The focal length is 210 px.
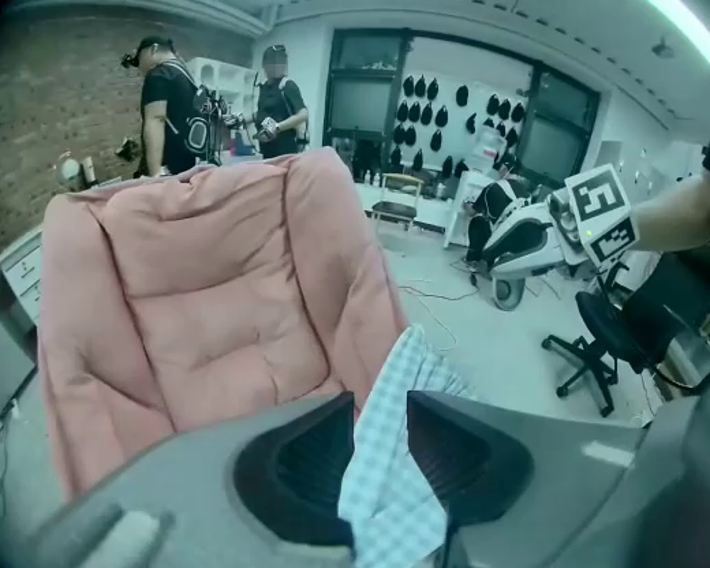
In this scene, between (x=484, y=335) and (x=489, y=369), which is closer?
(x=489, y=369)

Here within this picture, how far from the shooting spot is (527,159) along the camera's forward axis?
1918 mm

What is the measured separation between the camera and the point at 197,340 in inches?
13.73

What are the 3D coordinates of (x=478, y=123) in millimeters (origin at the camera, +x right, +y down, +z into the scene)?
(1511, -2071, 1971)

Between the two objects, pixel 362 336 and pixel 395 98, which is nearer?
pixel 362 336

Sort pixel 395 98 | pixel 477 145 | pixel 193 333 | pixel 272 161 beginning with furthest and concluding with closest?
pixel 395 98
pixel 477 145
pixel 272 161
pixel 193 333

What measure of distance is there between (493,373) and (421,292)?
758 mm

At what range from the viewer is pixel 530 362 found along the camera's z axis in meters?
0.998

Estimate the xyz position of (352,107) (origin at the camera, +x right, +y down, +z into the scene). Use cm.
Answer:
(-7.8, -239.9, 232.7)

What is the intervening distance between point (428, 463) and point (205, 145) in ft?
9.862

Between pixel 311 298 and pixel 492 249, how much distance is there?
340mm

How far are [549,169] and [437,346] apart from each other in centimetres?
292.2

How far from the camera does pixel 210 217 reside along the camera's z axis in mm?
334

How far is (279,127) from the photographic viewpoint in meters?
1.347

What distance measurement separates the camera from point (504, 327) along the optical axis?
124.7cm

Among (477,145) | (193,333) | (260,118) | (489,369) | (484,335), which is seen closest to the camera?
(193,333)

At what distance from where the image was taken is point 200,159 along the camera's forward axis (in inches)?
73.39

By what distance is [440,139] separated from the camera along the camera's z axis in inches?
88.87

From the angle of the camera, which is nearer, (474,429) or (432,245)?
(474,429)

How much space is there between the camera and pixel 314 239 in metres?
0.402

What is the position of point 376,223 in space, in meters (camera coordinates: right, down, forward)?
(0.245, -0.726, 2.397)

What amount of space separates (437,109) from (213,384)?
3.237m

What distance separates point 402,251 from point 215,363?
6.109ft
